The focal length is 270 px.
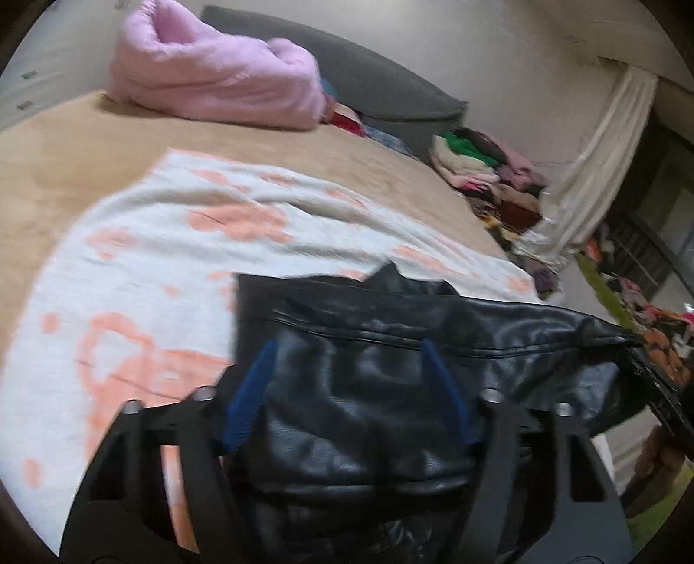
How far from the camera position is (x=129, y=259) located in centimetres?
20.1

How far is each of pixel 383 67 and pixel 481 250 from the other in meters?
1.50

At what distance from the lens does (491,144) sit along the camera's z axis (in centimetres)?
143.5

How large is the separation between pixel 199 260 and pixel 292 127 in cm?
79.4

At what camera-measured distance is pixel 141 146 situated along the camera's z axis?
0.37 meters

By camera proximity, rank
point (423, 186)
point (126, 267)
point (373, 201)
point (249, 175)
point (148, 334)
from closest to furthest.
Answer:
point (148, 334), point (126, 267), point (249, 175), point (373, 201), point (423, 186)

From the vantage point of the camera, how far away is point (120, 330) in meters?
0.15

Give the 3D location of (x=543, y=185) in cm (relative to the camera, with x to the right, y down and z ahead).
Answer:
(145.4, -66.9, 147.8)

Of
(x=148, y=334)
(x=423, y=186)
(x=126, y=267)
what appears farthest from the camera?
(x=423, y=186)

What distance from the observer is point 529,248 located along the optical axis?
1.52m

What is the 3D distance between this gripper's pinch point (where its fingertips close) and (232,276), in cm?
17.5

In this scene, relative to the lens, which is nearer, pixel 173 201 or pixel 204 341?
pixel 204 341

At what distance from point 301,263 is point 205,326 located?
0.486 ft

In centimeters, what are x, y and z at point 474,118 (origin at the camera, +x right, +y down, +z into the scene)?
(106.2, -130.1, 172.7)

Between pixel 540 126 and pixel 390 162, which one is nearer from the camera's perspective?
pixel 390 162

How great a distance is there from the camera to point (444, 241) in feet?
2.10

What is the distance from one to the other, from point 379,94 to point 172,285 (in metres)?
1.83

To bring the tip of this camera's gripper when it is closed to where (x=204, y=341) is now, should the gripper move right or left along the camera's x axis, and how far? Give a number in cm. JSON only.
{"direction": "left", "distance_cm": 11.3}

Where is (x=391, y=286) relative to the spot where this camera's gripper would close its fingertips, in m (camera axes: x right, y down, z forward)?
(0.057, -0.024, 0.196)

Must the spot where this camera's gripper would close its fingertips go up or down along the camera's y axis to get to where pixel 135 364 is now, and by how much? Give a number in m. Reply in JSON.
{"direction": "down", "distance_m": 0.030}

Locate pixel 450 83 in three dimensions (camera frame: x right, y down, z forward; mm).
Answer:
(817, -1508, 1555)

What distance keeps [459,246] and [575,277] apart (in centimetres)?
150.7

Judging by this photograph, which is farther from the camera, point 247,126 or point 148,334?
point 247,126

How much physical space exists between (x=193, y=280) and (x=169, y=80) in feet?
2.28

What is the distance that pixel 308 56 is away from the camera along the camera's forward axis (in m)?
0.73

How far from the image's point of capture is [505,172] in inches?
56.51

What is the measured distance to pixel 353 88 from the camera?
4.789ft
